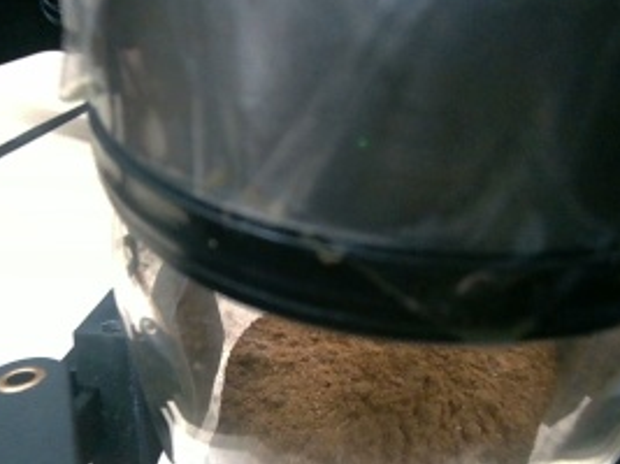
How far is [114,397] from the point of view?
2.85 inches

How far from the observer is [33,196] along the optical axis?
0.37 m

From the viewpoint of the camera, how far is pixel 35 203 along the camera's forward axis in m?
0.36

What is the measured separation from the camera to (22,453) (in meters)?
0.05

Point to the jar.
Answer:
(395, 254)

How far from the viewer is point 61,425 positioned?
2.26 inches

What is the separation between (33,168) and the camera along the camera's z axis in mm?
401

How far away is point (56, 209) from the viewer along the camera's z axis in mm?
358

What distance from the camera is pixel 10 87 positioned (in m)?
0.52
